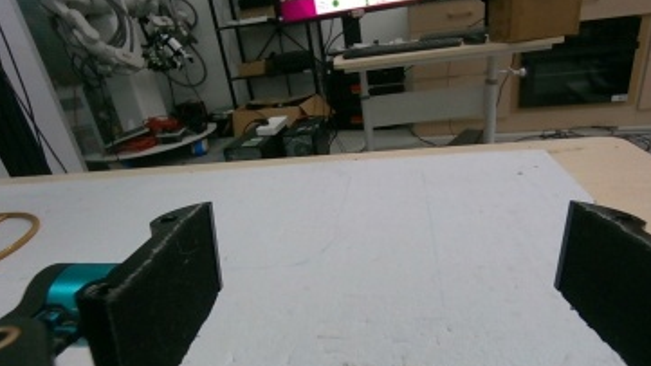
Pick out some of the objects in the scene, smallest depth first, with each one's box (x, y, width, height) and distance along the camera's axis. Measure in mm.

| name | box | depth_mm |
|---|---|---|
| black keyboard | [343, 38, 120, 21] | 1451 |
| black keyboard | [418, 27, 69, 18] | 1454 |
| white standing desk | [334, 38, 229, 113] | 1834 |
| black oven | [518, 16, 122, 92] | 2254 |
| brown cardboard box | [233, 94, 99, 43] | 2528 |
| brown cardboard box | [238, 5, 38, 15] | 2915 |
| brown cardboard box | [238, 59, 32, 19] | 2926 |

